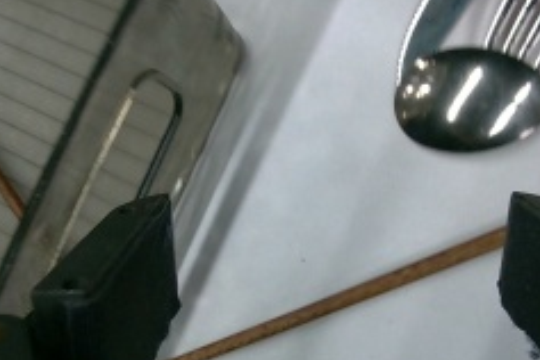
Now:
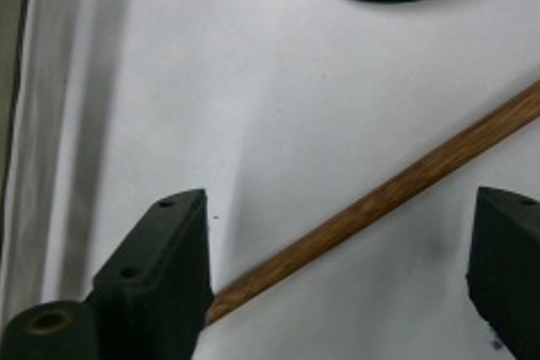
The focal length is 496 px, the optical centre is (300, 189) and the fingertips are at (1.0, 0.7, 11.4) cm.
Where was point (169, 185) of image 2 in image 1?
[277, 233]
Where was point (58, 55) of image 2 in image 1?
[230, 139]
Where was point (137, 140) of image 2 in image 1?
[265, 199]
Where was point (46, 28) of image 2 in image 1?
[227, 121]
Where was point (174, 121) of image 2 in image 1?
[291, 193]
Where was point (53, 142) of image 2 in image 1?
[211, 189]
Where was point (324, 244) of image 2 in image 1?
[374, 291]
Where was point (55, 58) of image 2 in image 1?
[228, 140]
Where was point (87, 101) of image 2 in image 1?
[240, 169]
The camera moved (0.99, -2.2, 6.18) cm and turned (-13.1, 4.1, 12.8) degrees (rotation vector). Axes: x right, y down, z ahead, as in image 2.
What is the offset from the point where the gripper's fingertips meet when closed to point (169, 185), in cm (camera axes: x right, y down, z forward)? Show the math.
Same point in image 1: (277, 233)
Lens distortion: small
Without the rotation = (277, 233) rotated by (13.1, -4.1, -12.8) degrees = (239, 128)
Disparity in x = 239 - 169 = 70 px
Pixels from centre = 239 - 300 = -61 px
Depth = (focal length * move right - pixels from centre * move ahead) / disparity = (496 * 0.99 - (-61) * 6.18) / 70 = (491.04 - (-376.98)) / 70 = 868.02 / 70 = 12.4 cm
Right of the camera = (x - centre x) * depth / focal length = (169 - 300) * 12.4 / 496 = -3.3 cm
Down from the camera = (y - centre y) * depth / focal length = (185 - 189) * 12.4 / 496 = -0.1 cm
Offset = (right, down, depth) - fingertips = (-3.3, -0.1, 12.4) - (1.0, 0.7, 11.4) = (-4.3, -0.8, 1.0) cm
Between the fingers? maybe
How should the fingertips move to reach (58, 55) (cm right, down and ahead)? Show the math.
Same point in image 1: (230, 139)
Lens distortion: small
Without the rotation = (230, 139) rotated by (13.1, -4.1, -12.8) degrees = (166, 41)
Disparity in x = 166 - 58 = 108 px
Pixels from centre = 166 - 300 = -134 px
Depth = (focal length * move right - pixels from centre * move ahead) / disparity = (496 * 0.99 - (-134) * 6.18) / 108 = (491.04 - (-828.12)) / 108 = 1319.16 / 108 = 12.2 cm
Right of the camera = (x - centre x) * depth / focal length = (58 - 300) * 12.2 / 496 = -6.0 cm
Down from the camera = (y - centre y) * depth / focal length = (55 - 189) * 12.2 / 496 = -3.3 cm
Offset = (right, down, depth) - fingertips = (-6.0, -3.3, 12.2) - (1.0, 0.7, 11.4) = (-7.0, -4.0, 0.8) cm
Between the fingers? no
